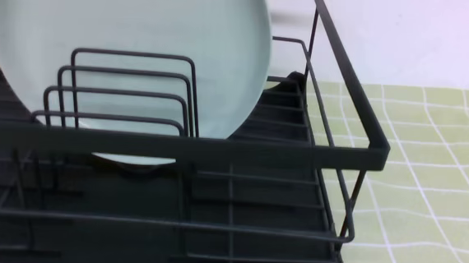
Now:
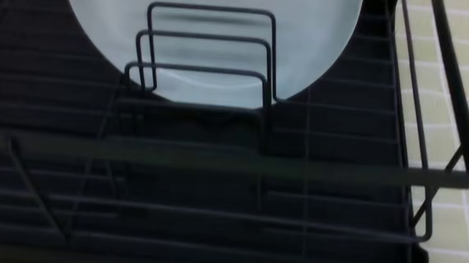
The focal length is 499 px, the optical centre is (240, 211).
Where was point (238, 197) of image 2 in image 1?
[162, 240]
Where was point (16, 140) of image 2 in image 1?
out of view
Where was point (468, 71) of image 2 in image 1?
hidden
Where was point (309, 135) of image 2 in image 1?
[234, 187]
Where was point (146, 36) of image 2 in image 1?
[69, 90]
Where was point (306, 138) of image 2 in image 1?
[231, 190]
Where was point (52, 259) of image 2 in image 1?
out of view
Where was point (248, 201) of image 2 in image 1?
[173, 244]
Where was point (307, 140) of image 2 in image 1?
[231, 191]
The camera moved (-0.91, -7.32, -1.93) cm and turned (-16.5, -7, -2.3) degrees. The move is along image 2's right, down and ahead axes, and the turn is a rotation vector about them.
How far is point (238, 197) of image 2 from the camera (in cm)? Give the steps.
Same point in image 1: (162, 240)
Lens distortion: small
Corrected for the turn = (162, 240) rotated by (16.5, 7, 2.3) degrees = (225, 93)
Shift in y = 93 - 197 = -104 px
Pixels from centre = 93 - 211 = -118 px
Depth = (focal length × move down - pixels from centre × move ahead) / shift = (499 × (-7.32) - (-118) × (-1.93)) / (-104) = (-3652.68 - 227.74) / (-104) = -3880.42 / (-104) = 37.3 cm
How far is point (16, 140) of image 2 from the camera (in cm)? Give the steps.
Same point in image 1: out of view, so can't triangulate
Estimated depth ≈ 23.9 cm
